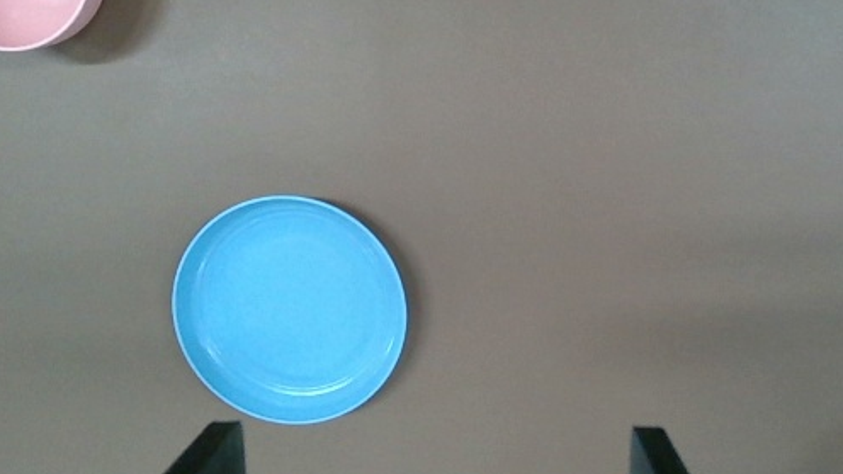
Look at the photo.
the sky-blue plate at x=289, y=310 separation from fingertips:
0.435 m
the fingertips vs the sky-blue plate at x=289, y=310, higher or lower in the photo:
lower
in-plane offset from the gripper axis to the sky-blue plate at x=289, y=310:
left 0.156 m; down 0.079 m
